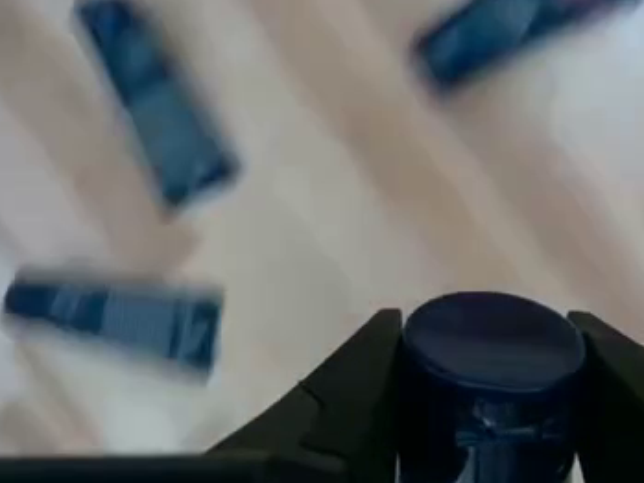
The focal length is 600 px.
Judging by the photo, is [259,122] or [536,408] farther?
[259,122]

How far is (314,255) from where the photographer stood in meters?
0.307

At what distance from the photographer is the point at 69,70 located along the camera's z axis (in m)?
0.336

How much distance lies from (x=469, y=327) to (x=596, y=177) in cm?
20.3

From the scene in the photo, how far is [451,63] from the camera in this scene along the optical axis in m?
0.249

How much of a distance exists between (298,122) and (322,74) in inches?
1.03

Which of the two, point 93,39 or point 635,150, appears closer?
point 635,150

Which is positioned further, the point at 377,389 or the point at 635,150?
the point at 635,150

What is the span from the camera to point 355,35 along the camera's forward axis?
0.285 metres

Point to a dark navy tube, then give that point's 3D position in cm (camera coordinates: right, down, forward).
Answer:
[488,417], at (2.2, 2.3, 7.6)

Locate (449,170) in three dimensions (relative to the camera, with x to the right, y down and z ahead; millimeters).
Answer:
(61, -34, 279)

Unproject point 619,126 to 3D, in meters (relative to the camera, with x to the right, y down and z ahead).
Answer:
(0.134, -0.053, 0.252)

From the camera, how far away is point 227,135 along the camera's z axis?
0.313 meters

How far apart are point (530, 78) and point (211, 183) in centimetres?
16.5

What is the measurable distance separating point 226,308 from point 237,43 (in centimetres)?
13.5

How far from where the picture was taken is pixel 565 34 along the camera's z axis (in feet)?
0.831

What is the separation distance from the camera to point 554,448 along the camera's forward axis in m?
0.077

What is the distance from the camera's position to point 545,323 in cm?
8.9
